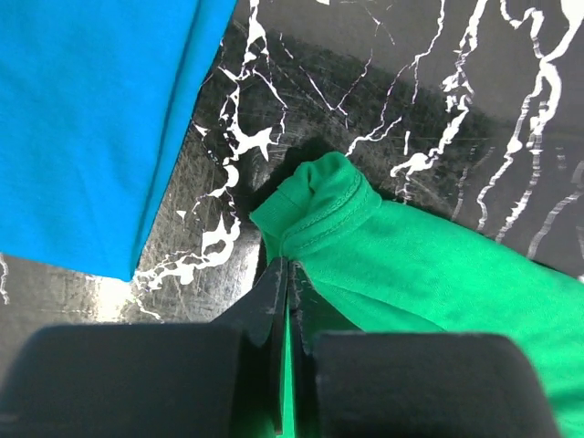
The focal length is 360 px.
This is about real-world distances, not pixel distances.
distance from pixel column 566, row 26 to pixel column 240, row 194 is roughly 17.7 centimetres
The picture puts pixel column 566, row 26 at a depth of 17.1 centimetres.
The camera sees pixel column 82, row 348 at a depth of 3.3 centimetres.
Looking through the camera, pixel column 343, row 278 is about 17.7 centimetres away.
From the viewpoint of this photo, pixel column 568, row 318 is 22.2 centimetres away.
From the viewpoint of this photo, pixel column 20, row 290 is 15.9 centimetres away.
The range from the camera to pixel column 74, row 226 is 14.2 centimetres.
In this image, the depth of pixel column 240, row 194 is roughly 16.5 centimetres.
